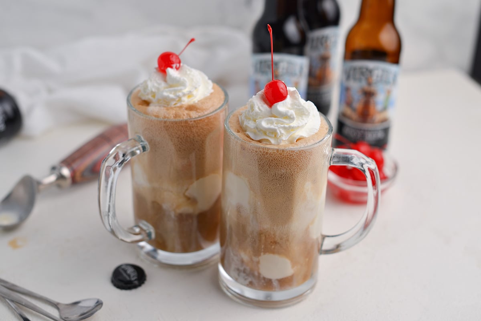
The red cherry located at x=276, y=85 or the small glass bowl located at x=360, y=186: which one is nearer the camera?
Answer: The red cherry
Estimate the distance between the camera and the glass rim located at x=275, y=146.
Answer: 54.7 centimetres
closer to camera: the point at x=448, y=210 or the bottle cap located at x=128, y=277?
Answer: The bottle cap located at x=128, y=277
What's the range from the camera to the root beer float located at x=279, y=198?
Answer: 56.3 centimetres
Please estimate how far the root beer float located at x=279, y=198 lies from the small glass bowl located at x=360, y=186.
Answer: 20.1 centimetres
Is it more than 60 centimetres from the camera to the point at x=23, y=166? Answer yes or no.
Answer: Yes
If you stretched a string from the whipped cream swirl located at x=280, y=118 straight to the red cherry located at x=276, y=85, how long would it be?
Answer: 2.6 centimetres
